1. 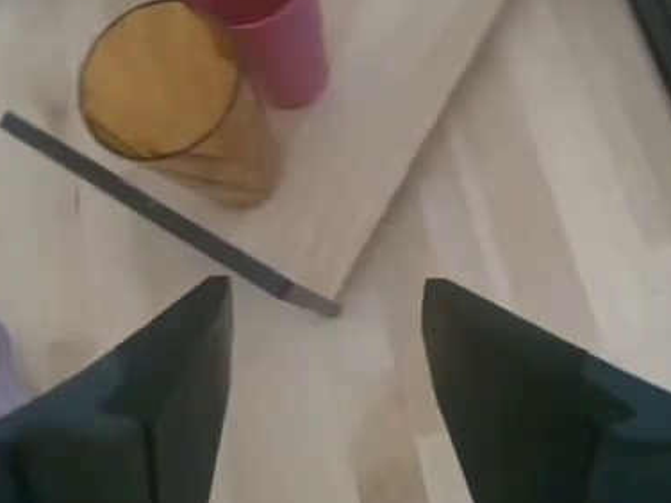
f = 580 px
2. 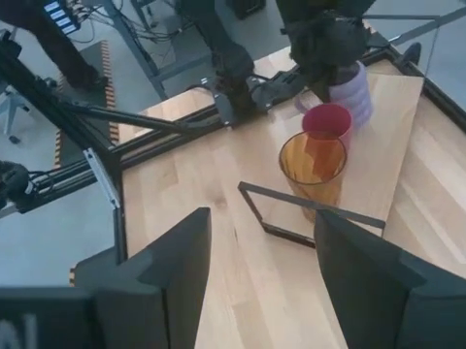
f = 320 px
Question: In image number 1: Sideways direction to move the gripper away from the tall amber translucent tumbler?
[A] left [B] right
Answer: [B] right

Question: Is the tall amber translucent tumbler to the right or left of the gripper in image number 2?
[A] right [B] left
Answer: [A] right

